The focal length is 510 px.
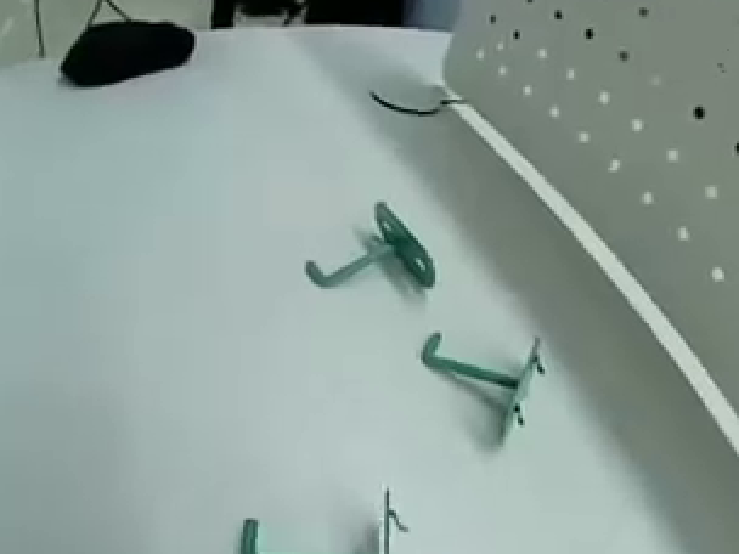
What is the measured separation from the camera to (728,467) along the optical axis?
0.585 feet

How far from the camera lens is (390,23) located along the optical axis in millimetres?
2267

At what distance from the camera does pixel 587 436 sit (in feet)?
0.589

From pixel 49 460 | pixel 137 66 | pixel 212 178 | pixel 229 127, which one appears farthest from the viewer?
pixel 137 66

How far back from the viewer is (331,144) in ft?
0.944

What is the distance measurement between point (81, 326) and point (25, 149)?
0.501ft

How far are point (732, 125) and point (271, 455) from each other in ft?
0.733

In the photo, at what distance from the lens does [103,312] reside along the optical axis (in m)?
0.181

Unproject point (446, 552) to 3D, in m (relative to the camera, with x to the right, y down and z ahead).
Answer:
(0.023, 0.084, 0.140)

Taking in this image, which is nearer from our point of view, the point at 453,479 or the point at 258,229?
the point at 453,479

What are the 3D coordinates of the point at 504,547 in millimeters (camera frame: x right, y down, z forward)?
(43, 86, 144)

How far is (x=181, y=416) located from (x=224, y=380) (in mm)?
21

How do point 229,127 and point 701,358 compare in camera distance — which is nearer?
point 701,358

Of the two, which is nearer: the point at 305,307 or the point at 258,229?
the point at 305,307

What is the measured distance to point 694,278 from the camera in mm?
205

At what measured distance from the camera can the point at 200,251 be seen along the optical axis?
0.212 metres

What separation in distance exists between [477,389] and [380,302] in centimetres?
5.3

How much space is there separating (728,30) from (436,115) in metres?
0.207

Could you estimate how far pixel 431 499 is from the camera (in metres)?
0.153

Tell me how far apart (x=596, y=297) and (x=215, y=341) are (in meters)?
0.179

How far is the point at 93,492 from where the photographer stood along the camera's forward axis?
0.133m

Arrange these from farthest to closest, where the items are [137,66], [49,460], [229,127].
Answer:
1. [137,66]
2. [229,127]
3. [49,460]

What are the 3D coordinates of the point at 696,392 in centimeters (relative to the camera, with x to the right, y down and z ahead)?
(15.7, 5.1, 20.6)
